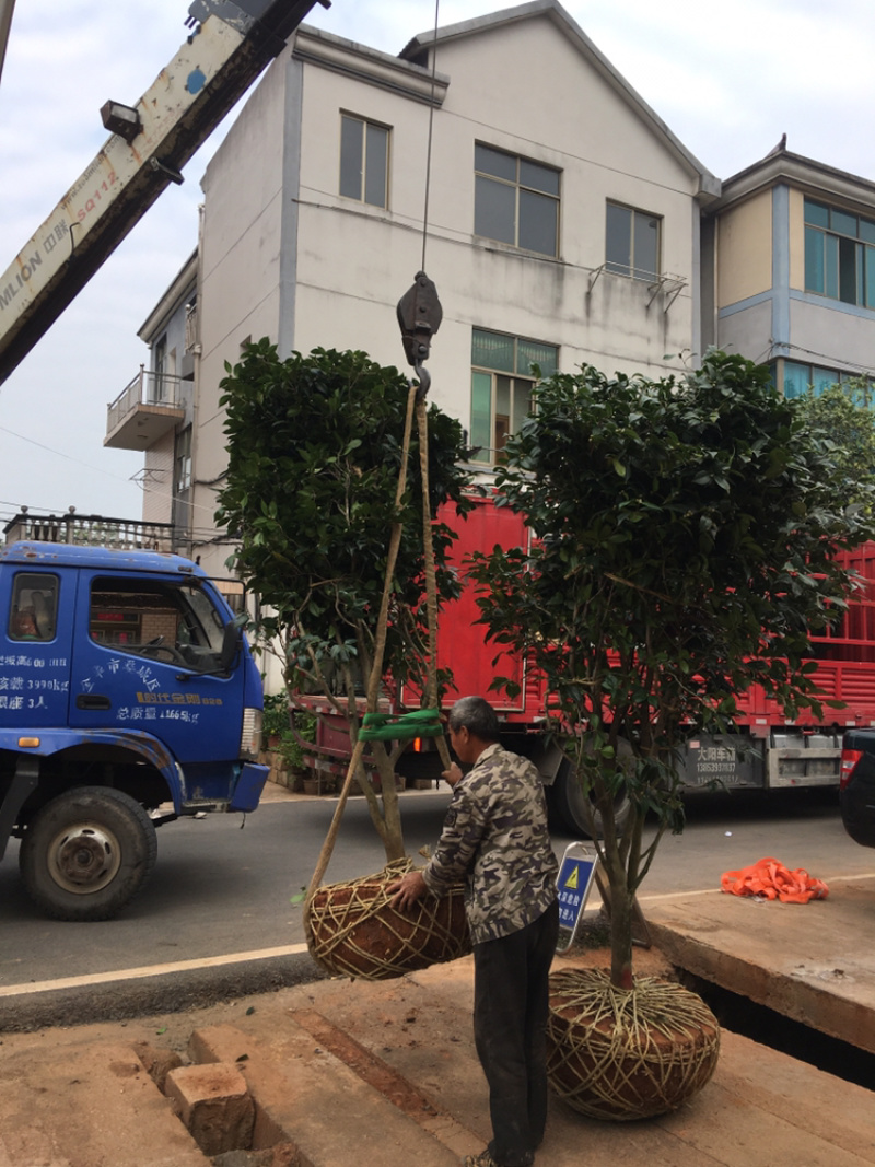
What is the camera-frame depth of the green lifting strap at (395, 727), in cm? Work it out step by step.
Edge pixels: (358, 731), (440, 724)
Physical size parallel to the image plane ~ 31.1 cm
Size in pixels = sqrt((440 - 358)**2 + (731 - 724)**2) = 82 px
Focal length ~ 960 px
Distance from the camera = focal length * physical size / size in pixels = 960 * 31.1 / 82 = 364.1 cm
